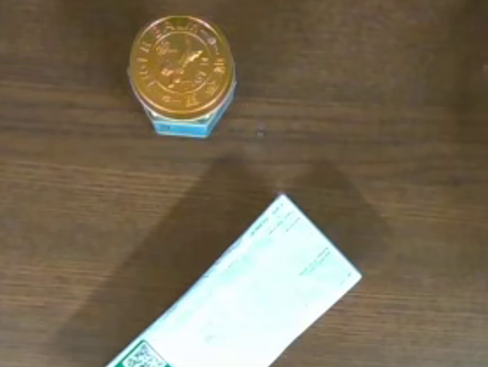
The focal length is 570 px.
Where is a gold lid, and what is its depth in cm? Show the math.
Position in the image: (181, 62)
Edge pixels: (130, 67), (232, 67)
Size in the image = 232 - 130 = 102 px
Real size ≈ 3.9 cm
Distance from the camera = focal length × real size / size in the image = 570 × 3.9 / 102 = 21.8 cm
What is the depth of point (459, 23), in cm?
28.3
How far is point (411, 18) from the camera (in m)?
0.28
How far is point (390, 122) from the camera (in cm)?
27.9
